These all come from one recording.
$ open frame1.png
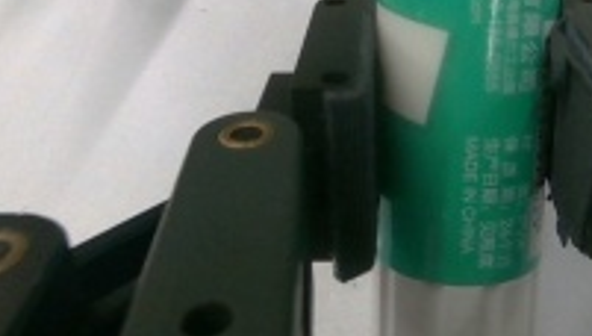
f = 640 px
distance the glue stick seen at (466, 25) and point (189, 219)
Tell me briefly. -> Around 4.6 centimeters, point to point.
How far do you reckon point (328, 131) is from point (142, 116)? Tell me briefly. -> About 13.0 centimeters apart.
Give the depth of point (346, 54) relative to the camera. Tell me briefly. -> I'd estimate 8.9 centimeters.
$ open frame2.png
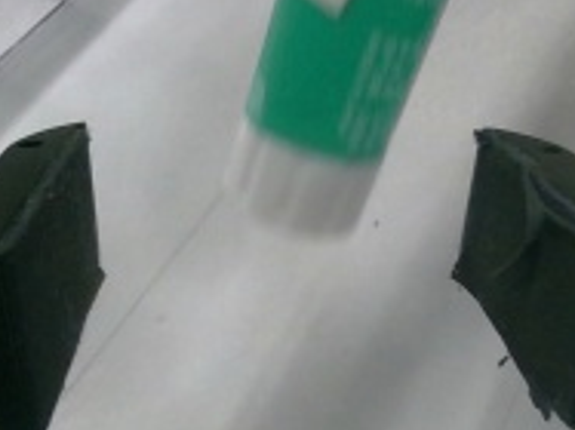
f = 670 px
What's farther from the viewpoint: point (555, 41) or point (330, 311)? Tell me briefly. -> point (555, 41)
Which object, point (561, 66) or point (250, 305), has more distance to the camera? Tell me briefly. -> Point (561, 66) is more distant.
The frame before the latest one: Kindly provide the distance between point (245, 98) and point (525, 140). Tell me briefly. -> I get 11.1 centimeters.
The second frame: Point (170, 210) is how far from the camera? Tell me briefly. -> It's roughly 18.9 centimeters from the lens.
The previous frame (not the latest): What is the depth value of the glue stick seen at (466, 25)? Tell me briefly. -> Looks like 8.5 centimeters.
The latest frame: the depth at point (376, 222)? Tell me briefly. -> It's 18.6 centimeters away.
